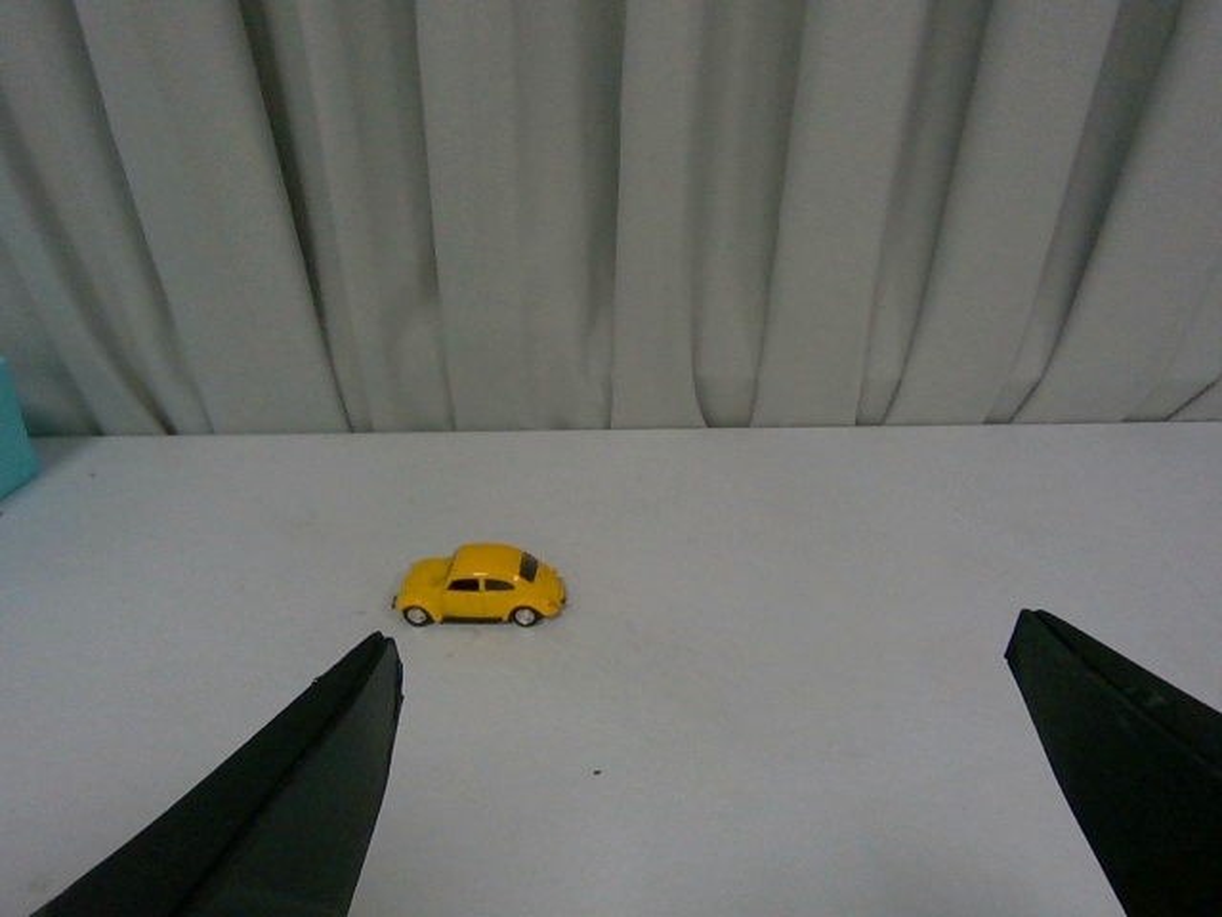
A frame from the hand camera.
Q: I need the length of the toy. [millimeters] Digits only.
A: 100
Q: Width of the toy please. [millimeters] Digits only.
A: 46
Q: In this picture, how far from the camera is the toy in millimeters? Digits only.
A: 453
